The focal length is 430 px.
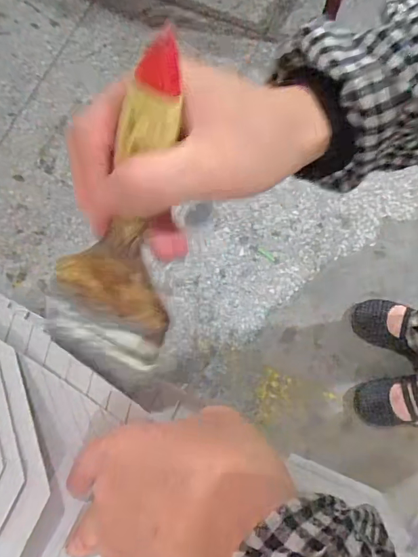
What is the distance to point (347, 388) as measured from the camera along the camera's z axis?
98.3 centimetres

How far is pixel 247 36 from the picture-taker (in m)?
1.204

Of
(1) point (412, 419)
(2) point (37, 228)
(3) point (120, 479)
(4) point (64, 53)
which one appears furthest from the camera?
(4) point (64, 53)

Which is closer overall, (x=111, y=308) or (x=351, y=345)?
(x=111, y=308)

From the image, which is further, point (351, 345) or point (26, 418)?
point (351, 345)

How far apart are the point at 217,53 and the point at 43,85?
0.482 m

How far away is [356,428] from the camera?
0.952 metres

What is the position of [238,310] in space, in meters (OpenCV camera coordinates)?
(0.071, 0.076, 1.031)

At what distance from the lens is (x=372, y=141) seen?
0.681 ft

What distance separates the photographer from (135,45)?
3.883ft

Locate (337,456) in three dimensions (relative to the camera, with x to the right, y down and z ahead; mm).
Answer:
(276, 383, 928)

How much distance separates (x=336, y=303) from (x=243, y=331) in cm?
24.8

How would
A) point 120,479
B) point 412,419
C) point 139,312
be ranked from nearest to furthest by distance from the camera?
point 120,479 → point 139,312 → point 412,419

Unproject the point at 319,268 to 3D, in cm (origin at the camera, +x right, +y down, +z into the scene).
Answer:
(27.3, -2.4, 106.7)

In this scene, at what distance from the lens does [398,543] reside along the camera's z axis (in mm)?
945

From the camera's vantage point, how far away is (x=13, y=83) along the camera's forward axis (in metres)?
1.139

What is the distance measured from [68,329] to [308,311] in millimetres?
857

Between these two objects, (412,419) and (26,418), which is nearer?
(26,418)

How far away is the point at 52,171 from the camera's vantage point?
43.52 inches

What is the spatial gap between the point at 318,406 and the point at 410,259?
431mm

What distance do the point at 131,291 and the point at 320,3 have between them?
1313mm

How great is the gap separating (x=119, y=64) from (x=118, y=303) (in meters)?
1.154

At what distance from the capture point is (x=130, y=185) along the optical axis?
0.173 m
